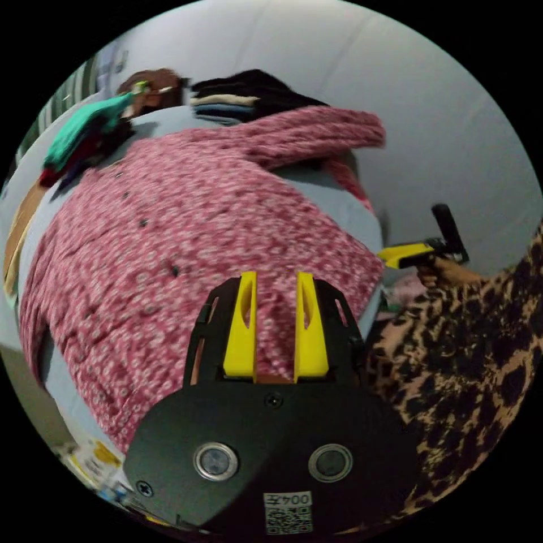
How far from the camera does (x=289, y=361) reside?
0.656 ft

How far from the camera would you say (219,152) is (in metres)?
0.29

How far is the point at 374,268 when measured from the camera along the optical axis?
299mm

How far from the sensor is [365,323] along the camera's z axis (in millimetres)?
276

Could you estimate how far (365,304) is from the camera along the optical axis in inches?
10.68

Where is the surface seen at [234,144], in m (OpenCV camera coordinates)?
(-0.092, -0.316, 0.295)

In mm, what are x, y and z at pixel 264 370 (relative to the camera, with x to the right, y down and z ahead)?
(-12, 122, 189)

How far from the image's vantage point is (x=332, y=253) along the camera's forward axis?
287mm

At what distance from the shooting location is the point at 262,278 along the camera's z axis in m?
0.24

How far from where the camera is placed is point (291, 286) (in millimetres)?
246

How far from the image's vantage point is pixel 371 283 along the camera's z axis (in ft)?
0.94

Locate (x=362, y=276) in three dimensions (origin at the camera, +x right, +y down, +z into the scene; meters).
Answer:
(0.178, -0.001, 0.288)
